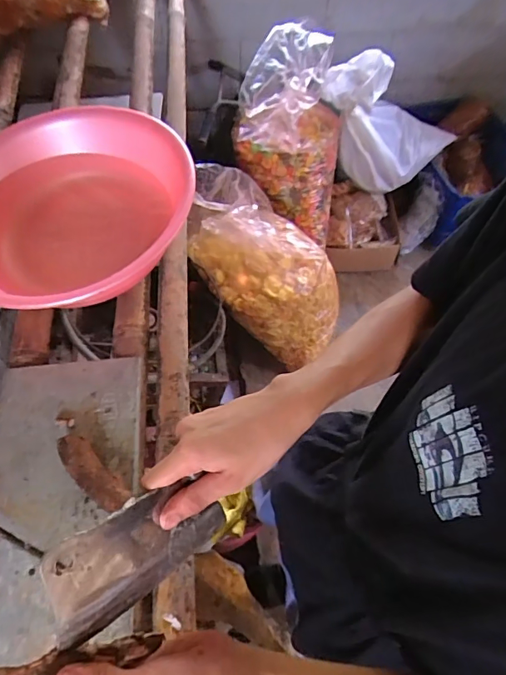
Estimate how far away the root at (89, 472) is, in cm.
59.4
